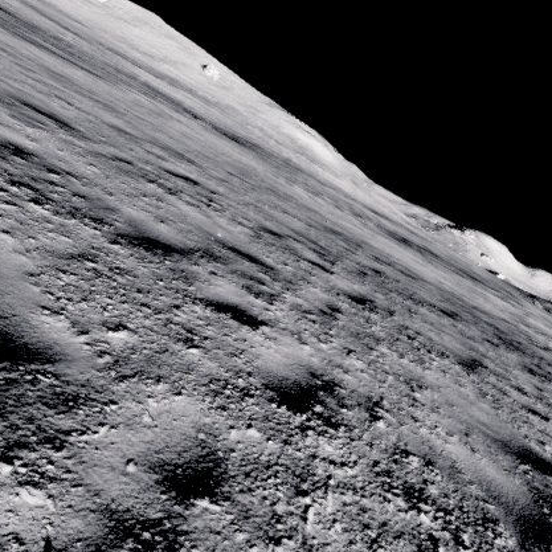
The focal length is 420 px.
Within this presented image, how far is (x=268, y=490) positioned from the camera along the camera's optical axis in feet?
7.63

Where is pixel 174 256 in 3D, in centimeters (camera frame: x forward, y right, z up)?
(438, -108, 22)

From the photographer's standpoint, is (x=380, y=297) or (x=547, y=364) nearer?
(x=380, y=297)

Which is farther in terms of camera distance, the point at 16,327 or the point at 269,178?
the point at 269,178

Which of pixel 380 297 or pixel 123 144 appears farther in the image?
pixel 380 297

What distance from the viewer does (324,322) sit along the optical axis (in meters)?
5.27

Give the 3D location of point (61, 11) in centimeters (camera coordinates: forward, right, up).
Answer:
(5360, -2942, 3637)

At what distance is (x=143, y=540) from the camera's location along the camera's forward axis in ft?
5.59

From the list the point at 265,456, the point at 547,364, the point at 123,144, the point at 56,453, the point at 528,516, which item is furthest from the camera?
the point at 547,364

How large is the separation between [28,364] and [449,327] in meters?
9.23

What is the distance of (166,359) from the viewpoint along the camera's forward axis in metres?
2.78

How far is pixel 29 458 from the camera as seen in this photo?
1696 millimetres

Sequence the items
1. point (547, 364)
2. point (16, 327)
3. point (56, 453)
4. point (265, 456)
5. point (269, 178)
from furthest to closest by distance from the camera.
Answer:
point (269, 178), point (547, 364), point (265, 456), point (16, 327), point (56, 453)

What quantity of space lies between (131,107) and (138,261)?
11.6 metres

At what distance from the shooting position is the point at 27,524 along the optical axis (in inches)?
59.0

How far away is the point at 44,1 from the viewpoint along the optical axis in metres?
51.9

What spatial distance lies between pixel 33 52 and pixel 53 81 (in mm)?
4105

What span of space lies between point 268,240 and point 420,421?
4073 millimetres

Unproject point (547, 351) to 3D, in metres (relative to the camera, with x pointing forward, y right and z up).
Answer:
(16.84, 10.10, -2.73)

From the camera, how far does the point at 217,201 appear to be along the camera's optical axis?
795 centimetres

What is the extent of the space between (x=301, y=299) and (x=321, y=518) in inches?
130

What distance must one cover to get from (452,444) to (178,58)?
8216 centimetres

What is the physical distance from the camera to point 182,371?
277 centimetres
